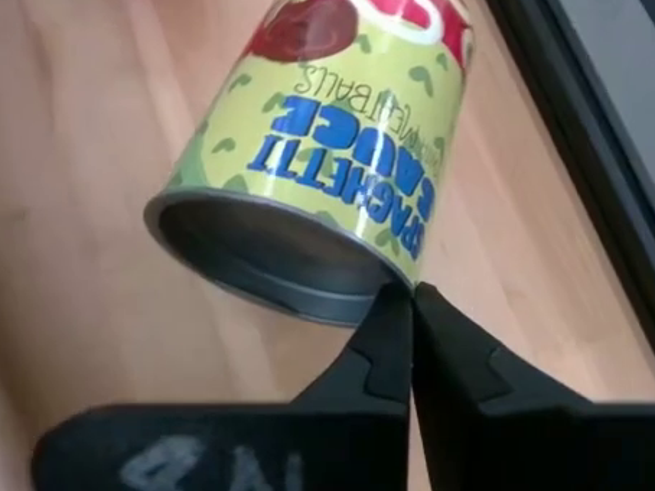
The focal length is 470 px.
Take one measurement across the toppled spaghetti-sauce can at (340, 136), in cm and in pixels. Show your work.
Actual size ≈ 5.5 cm
Opposite edges: (233, 70), (437, 197)
Size in the image = √((437 − 233)² + (197 − 70)²) = 240 px
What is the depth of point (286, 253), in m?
0.124
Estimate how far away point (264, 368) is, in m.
0.160
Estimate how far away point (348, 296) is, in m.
0.126
